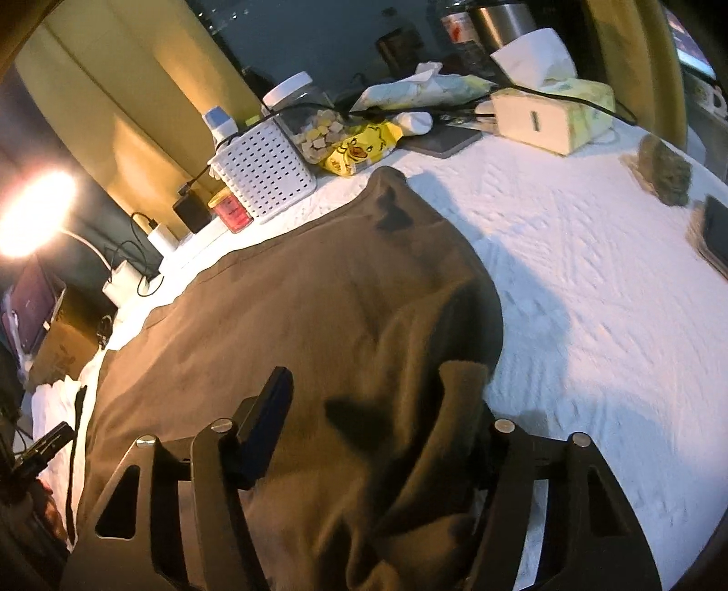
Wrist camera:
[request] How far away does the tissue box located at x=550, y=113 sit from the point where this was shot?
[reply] 15.3 cm
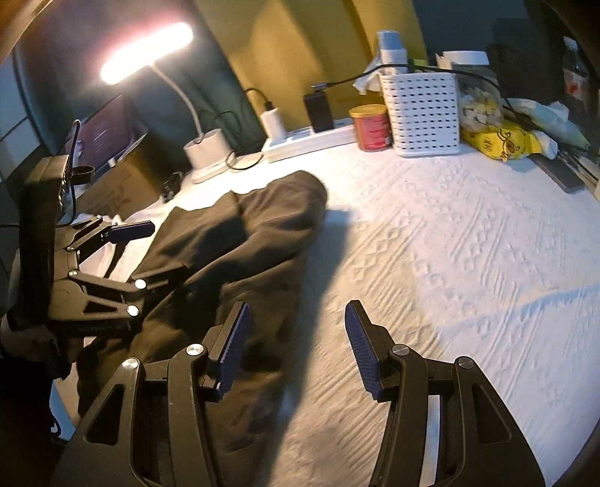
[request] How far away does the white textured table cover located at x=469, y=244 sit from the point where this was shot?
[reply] 15.3 cm
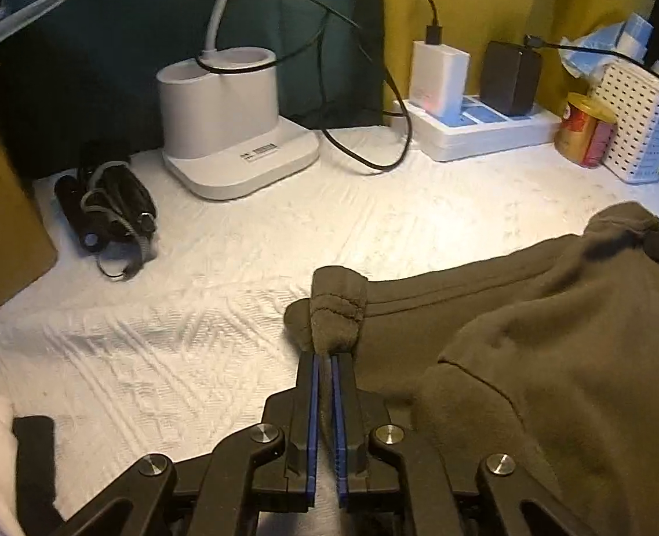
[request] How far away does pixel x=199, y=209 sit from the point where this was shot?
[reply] 20.7 cm
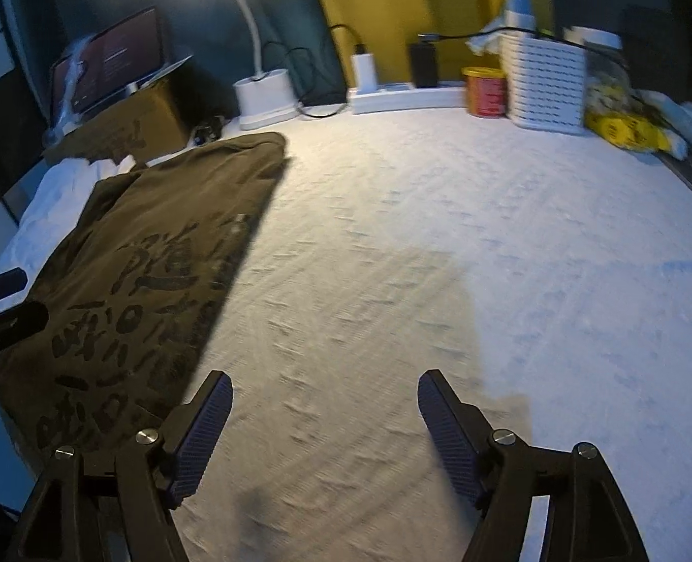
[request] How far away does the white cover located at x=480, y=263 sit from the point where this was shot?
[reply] 17.2 cm
